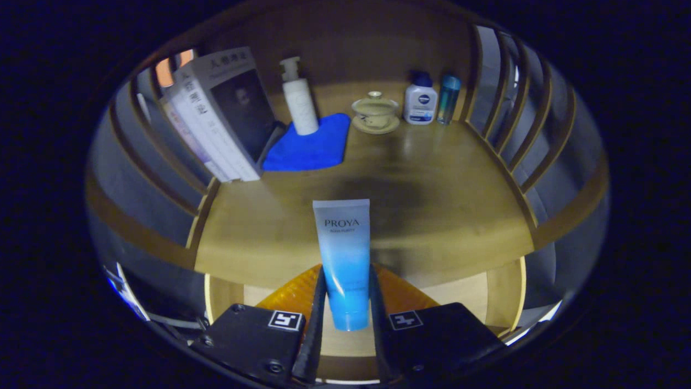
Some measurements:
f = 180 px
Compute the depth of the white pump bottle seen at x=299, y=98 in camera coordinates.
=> I'd say 0.257 meters.
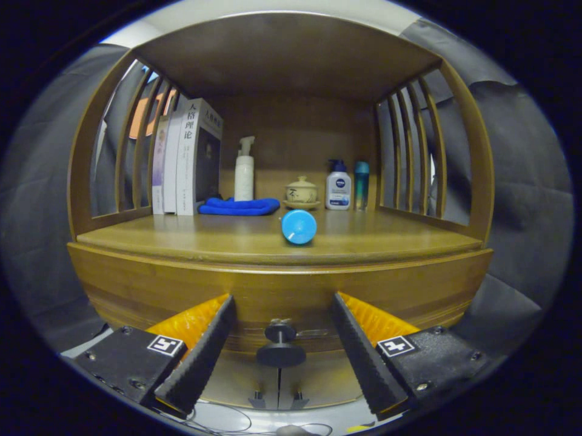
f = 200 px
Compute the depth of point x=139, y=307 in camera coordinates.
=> I'd say 0.140 meters.
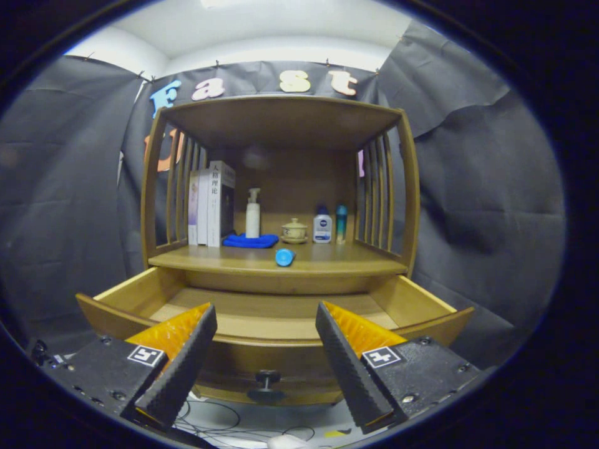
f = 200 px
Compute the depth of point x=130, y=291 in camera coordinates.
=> I'd say 0.216 meters.
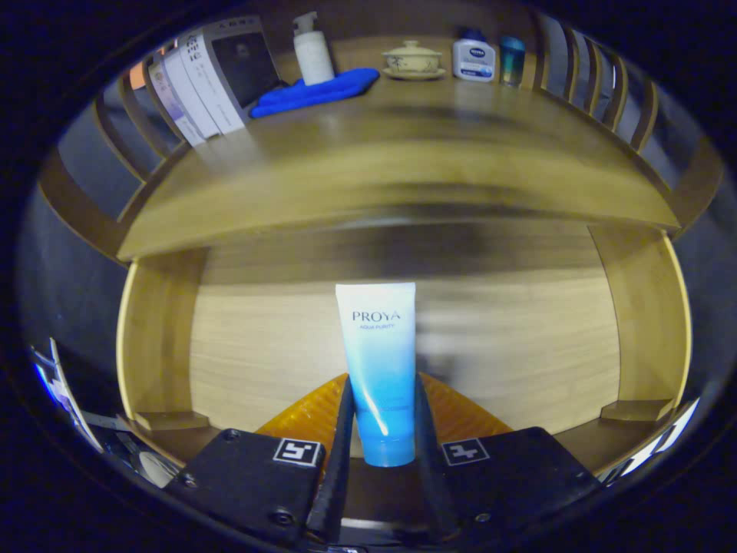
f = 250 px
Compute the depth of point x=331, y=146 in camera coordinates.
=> I'd say 0.149 meters.
